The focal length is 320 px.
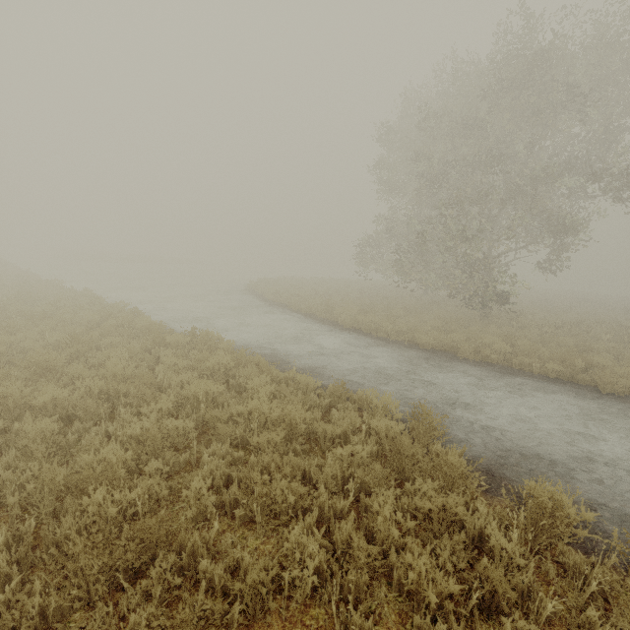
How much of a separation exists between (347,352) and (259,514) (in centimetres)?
775

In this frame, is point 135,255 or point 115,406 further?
point 135,255

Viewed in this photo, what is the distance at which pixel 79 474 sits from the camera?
3.54 m

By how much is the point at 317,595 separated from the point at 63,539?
262cm

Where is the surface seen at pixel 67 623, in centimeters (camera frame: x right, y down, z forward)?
(-211, 263, 269)

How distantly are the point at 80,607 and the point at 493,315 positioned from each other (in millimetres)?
18718

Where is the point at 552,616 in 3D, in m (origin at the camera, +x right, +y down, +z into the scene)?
(2.25, 2.85, 2.98)

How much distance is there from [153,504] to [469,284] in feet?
53.1

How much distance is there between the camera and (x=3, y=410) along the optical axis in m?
5.22

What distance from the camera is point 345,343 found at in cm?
1224

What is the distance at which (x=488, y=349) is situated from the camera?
1095 cm

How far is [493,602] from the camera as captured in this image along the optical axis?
2.94 metres

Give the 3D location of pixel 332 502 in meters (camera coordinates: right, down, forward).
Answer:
(0.21, 2.32, 3.90)

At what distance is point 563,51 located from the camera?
13.5 meters

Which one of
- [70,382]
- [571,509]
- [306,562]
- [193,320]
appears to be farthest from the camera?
[193,320]

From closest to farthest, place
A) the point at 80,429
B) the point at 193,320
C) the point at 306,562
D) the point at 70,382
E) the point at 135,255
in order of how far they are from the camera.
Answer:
1. the point at 306,562
2. the point at 80,429
3. the point at 70,382
4. the point at 193,320
5. the point at 135,255

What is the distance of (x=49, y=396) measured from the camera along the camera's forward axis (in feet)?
17.7

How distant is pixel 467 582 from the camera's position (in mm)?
3072

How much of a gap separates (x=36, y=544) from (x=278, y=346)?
822 cm

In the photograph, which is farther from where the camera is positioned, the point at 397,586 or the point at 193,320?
the point at 193,320

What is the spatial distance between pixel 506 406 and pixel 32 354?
10.9m

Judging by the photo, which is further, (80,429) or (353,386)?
(353,386)
